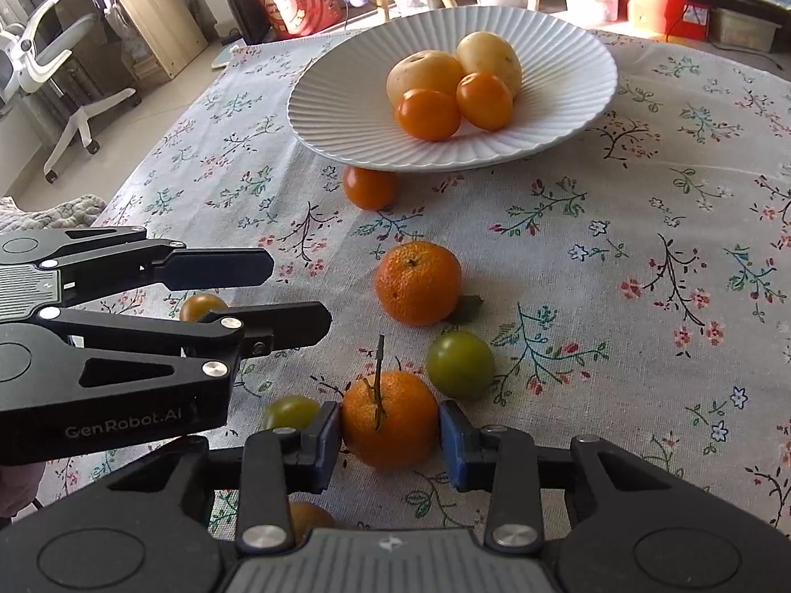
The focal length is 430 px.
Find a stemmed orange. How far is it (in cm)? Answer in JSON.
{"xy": [390, 420], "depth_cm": 13.1}
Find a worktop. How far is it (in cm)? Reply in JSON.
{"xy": [678, 280], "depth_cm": 16.3}
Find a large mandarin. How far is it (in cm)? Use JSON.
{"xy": [418, 283], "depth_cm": 17.3}
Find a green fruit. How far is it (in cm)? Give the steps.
Pixel: (461, 364)
Opposite edges: (425, 358), (494, 372)
Span in the image = √((494 - 425)² + (372 - 358)²) = 70 px
Actual span ≈ 2.7 cm
Depth = focal length · actual span / span in the image = 430 · 2.7 / 70 = 16.6 cm
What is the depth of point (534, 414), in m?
0.155
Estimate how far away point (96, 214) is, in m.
0.375
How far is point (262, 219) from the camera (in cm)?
25.8
